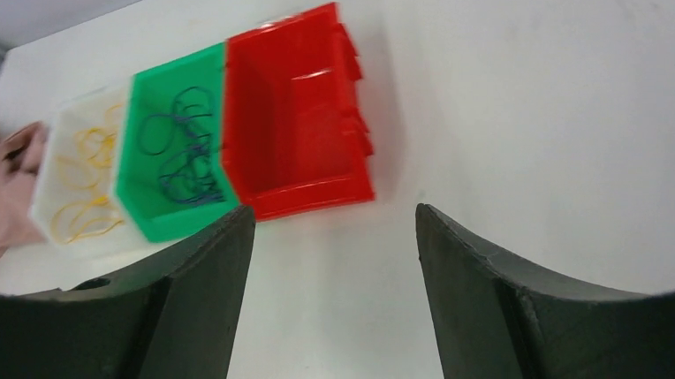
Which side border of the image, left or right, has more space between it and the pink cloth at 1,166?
right
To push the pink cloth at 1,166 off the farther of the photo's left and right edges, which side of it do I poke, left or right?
left
